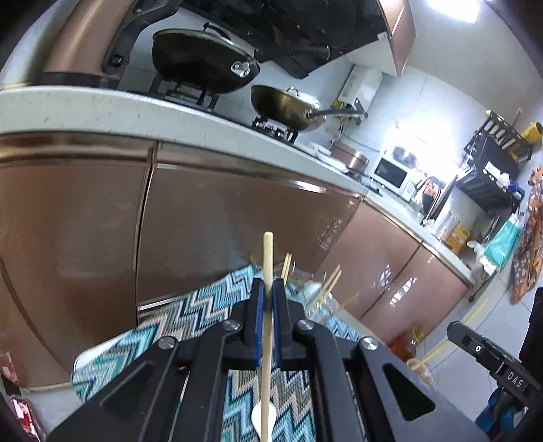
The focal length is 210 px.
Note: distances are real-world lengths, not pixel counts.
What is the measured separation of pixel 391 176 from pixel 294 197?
1355 millimetres

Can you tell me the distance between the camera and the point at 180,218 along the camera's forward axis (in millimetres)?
322

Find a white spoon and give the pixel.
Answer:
[257, 416]

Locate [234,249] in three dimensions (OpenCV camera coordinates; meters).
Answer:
(-0.082, 0.048, 0.495)

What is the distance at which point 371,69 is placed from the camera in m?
1.088

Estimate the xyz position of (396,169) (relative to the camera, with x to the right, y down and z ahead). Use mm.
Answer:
(1045, -487, 1428)

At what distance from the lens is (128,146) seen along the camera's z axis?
19.2 cm

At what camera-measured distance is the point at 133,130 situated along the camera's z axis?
0.181 m

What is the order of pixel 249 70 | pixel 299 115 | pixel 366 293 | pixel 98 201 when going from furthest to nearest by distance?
pixel 366 293 > pixel 299 115 > pixel 249 70 > pixel 98 201

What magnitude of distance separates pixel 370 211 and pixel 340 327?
823 mm

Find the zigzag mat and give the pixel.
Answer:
[190, 313]

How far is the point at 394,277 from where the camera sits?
1.055 metres

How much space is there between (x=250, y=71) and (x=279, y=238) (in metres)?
0.486

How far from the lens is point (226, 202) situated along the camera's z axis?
0.380 meters

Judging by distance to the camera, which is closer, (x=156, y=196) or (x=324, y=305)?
(x=156, y=196)

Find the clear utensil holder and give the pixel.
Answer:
[317, 306]

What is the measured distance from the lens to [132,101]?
0.517ft

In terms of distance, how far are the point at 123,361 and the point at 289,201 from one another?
515mm

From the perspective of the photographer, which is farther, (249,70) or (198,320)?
(249,70)

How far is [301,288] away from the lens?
0.388m
